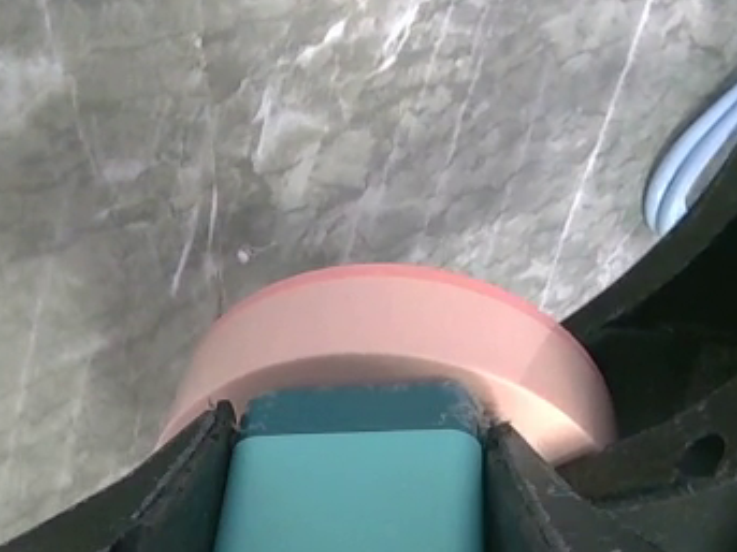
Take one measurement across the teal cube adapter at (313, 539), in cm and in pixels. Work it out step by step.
Physical span ≈ 3.8 cm
Opposite edges: (218, 539), (480, 539)
Span in the image = 480 - 218 = 262 px
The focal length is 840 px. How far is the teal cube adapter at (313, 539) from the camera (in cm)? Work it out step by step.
Depth = focal length · physical span / span in the image = 840 · 3.8 / 262 = 12.2 cm
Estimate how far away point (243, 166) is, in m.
0.225
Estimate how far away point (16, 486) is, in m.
0.215
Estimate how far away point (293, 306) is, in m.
0.158
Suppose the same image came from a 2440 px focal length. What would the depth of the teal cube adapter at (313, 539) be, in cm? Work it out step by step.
Depth = focal length · physical span / span in the image = 2440 · 3.8 / 262 = 35.4 cm
